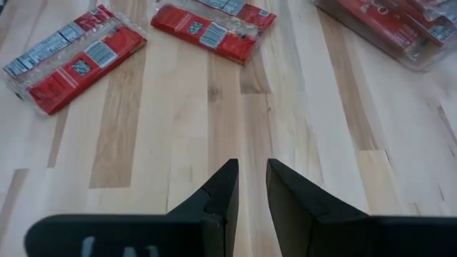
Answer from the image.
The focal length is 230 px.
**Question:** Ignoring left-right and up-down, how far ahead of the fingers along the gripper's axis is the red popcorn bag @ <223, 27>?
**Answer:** 26.9 centimetres along the approach axis.

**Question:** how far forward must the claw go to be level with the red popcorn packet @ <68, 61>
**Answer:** Looks like 22.0 centimetres.

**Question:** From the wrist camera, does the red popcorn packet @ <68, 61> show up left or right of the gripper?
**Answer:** Left, that's it.

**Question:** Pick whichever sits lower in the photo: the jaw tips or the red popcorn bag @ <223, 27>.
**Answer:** The jaw tips are lower in the photo.

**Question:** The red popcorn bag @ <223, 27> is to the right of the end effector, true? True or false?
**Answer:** false

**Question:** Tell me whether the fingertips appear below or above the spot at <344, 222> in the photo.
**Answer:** In the photo, the fingertips are above the spot at <344, 222>.

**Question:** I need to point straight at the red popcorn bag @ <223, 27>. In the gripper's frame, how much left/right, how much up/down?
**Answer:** The sideways and vertical offset from the gripper's axis to the red popcorn bag @ <223, 27> is 2.4 centimetres to the left and 7.7 centimetres up.

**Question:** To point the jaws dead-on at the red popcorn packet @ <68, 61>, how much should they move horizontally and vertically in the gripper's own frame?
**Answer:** Move 22.6 centimetres to the left and 3.4 centimetres up.

